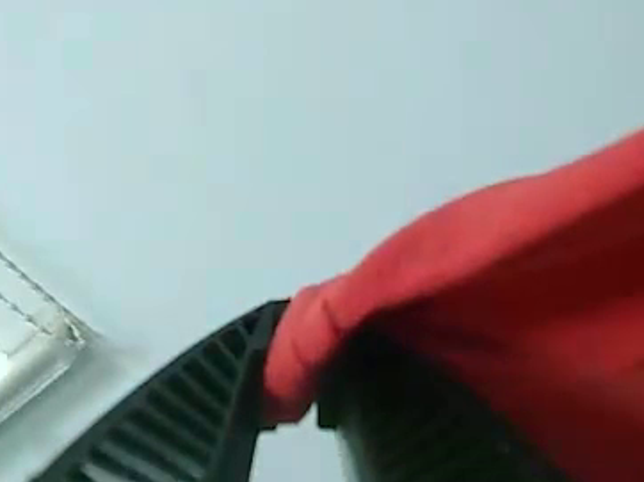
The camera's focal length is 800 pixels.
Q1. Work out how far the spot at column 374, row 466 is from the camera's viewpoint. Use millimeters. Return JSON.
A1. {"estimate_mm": 100}

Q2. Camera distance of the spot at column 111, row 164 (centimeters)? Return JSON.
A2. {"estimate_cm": 56.3}

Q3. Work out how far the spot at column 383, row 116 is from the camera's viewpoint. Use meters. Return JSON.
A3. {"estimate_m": 0.537}

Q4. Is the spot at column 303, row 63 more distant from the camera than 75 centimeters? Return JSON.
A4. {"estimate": false}

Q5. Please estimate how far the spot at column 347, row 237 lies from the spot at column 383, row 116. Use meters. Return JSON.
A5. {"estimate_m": 0.096}

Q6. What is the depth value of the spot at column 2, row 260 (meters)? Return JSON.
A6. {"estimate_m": 0.599}

